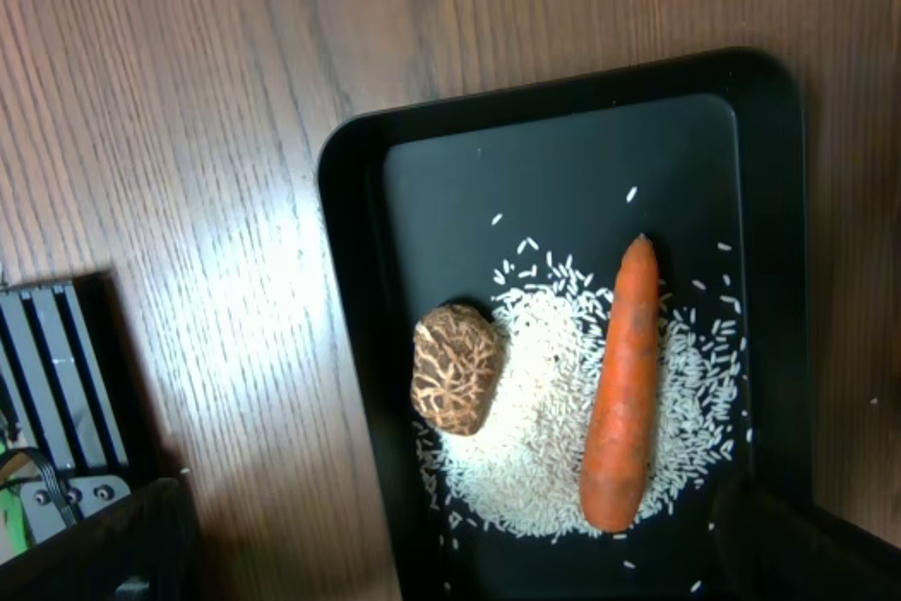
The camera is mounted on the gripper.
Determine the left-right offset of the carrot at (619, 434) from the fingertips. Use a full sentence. To line the gripper up with the carrot at (619, 434), it needs to move 7.4 cm right.
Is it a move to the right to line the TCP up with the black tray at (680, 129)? yes
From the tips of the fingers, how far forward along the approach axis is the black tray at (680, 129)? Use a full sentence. Looking down the gripper's axis, the fingertips are behind the black tray at (680, 129) by 17.7 cm.
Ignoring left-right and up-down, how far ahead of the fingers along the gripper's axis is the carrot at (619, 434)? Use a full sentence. Depth-wise, along the approach, the carrot at (619, 434) lies in front of the fingers by 12.8 cm.
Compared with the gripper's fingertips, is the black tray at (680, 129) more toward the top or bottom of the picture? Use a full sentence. The black tray at (680, 129) is nearer the top of the picture than the gripper's fingertips.
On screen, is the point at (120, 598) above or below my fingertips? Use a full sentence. In the picture, the point at (120, 598) is below the fingertips.
